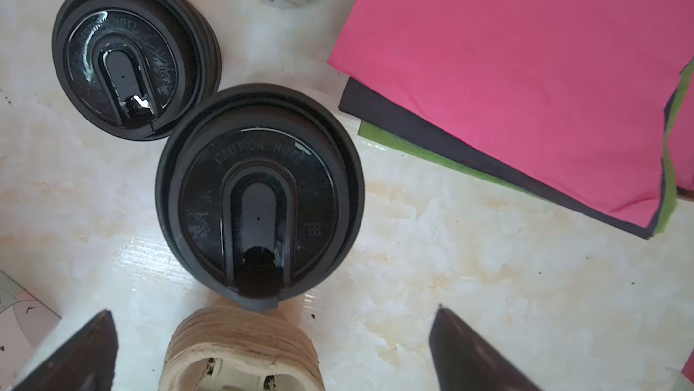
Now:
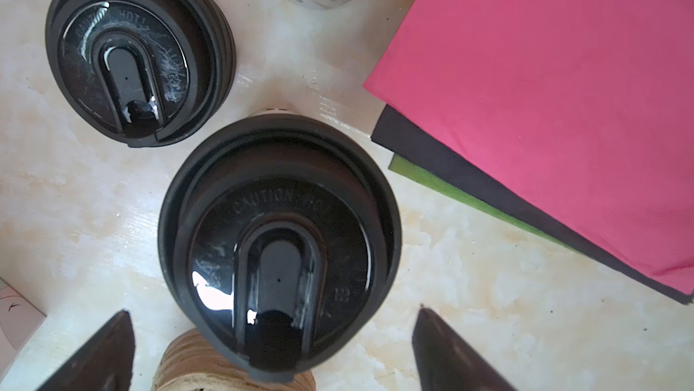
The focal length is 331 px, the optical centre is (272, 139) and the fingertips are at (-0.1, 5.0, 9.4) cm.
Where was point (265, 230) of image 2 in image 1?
[244, 175]
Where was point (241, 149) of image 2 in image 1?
[220, 115]
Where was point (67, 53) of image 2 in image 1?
[71, 59]
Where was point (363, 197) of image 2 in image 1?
[324, 142]
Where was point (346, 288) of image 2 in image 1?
[317, 223]
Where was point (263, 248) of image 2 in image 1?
[243, 192]
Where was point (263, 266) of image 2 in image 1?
[244, 208]
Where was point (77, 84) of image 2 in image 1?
[80, 86]
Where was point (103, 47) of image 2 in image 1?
[102, 51]
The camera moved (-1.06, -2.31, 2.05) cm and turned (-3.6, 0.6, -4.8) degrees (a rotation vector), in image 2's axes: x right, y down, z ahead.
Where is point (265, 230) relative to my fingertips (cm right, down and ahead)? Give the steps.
Match in image 1: (244, 175)
Lens distortion: small
Corrected for the turn = (244, 175) rotated by (3.6, -0.6, 4.8) degrees = (239, 152)
Shift in y = 152 - 230 = -78 px
Pixels from centre = 152 - 139 = 13 px
Depth = (focal length * move down - pixels from centre * move ahead) / shift = (331 * (-2.31) - 13 * 2.05) / (-78) = (-764.61 - 26.65) / (-78) = -791.26 / (-78) = 10.1 cm
Right of the camera: about -0.2 cm
Down from the camera: about 2.6 cm
From the fingertips = (right, down, depth) - fingertips = (-0.2, 2.6, 10.1) - (-0.1, 5.0, 9.4) = (-0.1, -2.4, 0.7) cm
If I closed now, would that point be between the fingertips? no
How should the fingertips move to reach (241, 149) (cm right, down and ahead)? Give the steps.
Match in image 1: (220, 115)
Lens distortion: small
Corrected for the turn = (220, 115) rotated by (3.6, -0.6, 4.8) degrees = (219, 89)
Shift in y = 89 - 149 = -60 px
Pixels from centre = 89 - 139 = -50 px
Depth = (focal length * move down - pixels from centre * move ahead) / shift = (331 * (-2.31) - (-50) * 2.05) / (-60) = (-764.61 - (-102.5)) / (-60) = -662.11 / (-60) = 11.0 cm
Right of the camera = (x - centre x) * depth / focal length = (241 - 272) * 11.0 / 331 = -1.0 cm
Down from the camera = (y - centre y) * depth / focal length = (149 - 139) * 11.0 / 331 = 0.3 cm
From the fingertips = (right, down, depth) - fingertips = (-1.0, 0.3, 11.0) - (-0.1, 5.0, 9.4) = (-0.9, -4.7, 1.6) cm
If I closed now, would that point be between the fingertips? no
